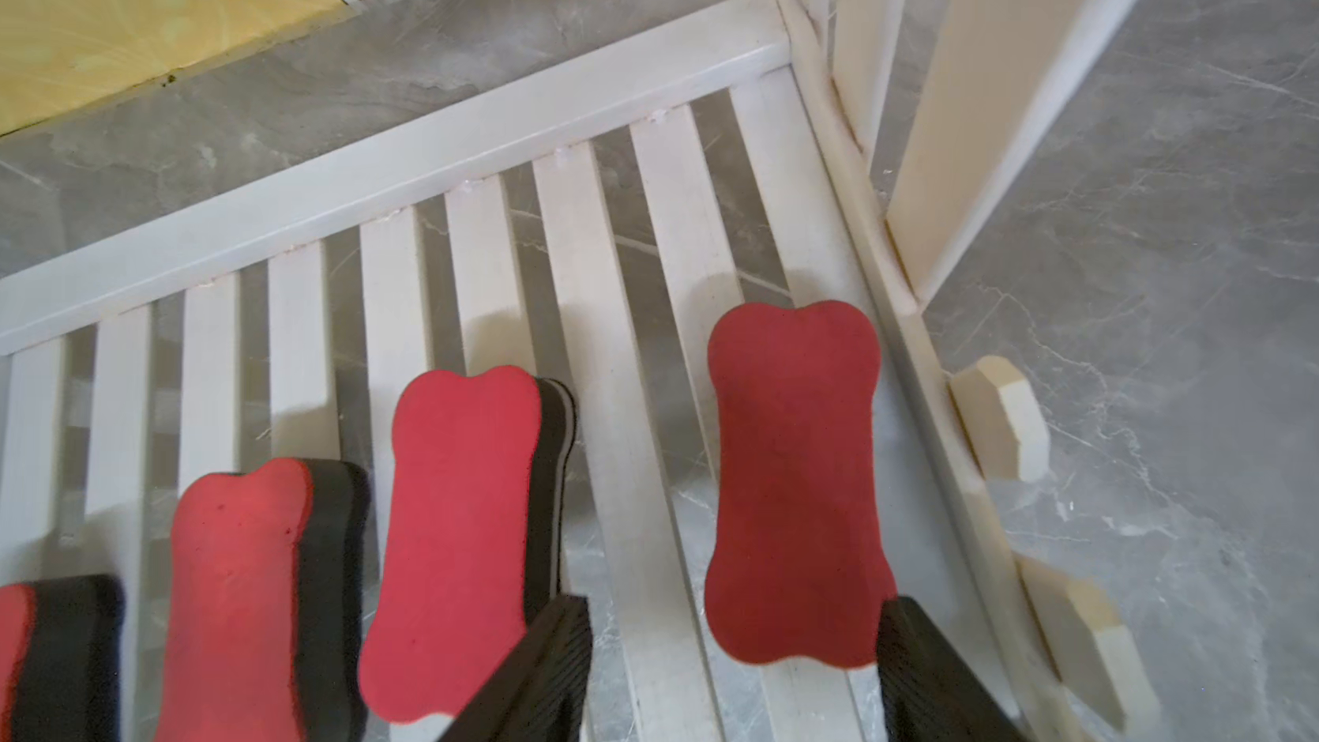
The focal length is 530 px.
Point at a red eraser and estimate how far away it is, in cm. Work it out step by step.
Position in the image: (799, 573)
Edges: (721, 482), (873, 484)
Apparent size = √((873 − 721)² + (484 − 482)²) = 152 px
Actual size ≈ 3.3 cm
Depth = focal length × actual size / apparent size = 530 × 3.3 / 152 = 11.5 cm
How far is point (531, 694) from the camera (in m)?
0.071
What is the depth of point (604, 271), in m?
0.156
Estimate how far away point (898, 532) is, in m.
0.126
